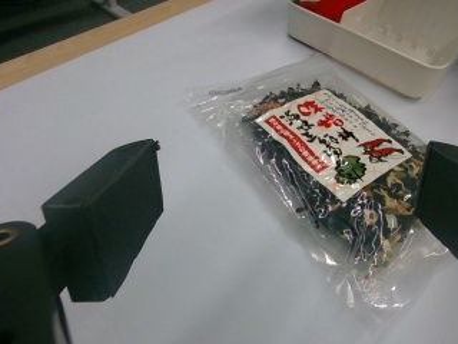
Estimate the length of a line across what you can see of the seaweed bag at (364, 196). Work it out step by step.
Real size ~ 26.1 cm
Edge pixels: (268, 74), (429, 279)
Size in pixels = sqrt((429 - 268)**2 + (279 - 74)**2) = 261 px
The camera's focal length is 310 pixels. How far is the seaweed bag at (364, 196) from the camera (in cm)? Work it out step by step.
Depth = focal length * real size / size in pixels = 310 * 26.1 / 261 = 31.0 cm
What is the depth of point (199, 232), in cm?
24.5
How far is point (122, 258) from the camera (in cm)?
7.4
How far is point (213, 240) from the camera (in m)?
0.243
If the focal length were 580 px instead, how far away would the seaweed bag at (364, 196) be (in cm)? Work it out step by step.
Depth = focal length * real size / size in pixels = 580 * 26.1 / 261 = 58.0 cm
